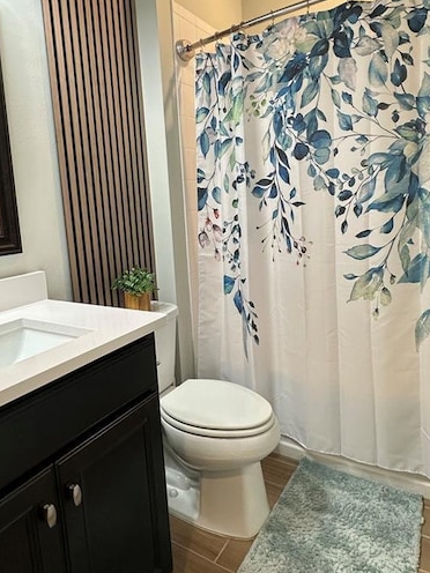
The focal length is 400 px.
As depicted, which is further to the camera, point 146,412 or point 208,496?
point 208,496

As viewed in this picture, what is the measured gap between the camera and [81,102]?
1445mm

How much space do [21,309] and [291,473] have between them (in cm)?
135

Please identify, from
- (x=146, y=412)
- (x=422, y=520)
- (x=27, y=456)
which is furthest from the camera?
(x=422, y=520)

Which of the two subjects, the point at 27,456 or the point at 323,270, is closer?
the point at 27,456

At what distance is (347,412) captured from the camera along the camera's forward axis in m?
1.73

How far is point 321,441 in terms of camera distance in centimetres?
183

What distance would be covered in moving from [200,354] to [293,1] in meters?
1.97

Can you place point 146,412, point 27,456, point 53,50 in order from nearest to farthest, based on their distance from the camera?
point 27,456 → point 146,412 → point 53,50

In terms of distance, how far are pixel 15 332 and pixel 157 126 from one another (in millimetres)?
1057

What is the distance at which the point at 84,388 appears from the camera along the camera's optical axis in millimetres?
896

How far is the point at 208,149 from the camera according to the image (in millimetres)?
1737

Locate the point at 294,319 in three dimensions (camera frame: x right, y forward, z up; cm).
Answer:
(33, 176, -13)

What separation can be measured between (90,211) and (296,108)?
89cm

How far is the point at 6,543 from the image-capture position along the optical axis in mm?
762

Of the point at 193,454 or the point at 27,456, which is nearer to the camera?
the point at 27,456

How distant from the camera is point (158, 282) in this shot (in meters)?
1.89

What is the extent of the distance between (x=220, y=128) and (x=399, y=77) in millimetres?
698

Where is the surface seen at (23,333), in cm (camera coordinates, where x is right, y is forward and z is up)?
(-56, 115, -13)

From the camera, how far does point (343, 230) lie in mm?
1548

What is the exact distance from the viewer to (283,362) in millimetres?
1834

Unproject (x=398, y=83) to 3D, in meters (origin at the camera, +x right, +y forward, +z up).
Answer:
(0.62, 1.35, 0.70)

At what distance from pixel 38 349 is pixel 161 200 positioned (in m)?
0.90
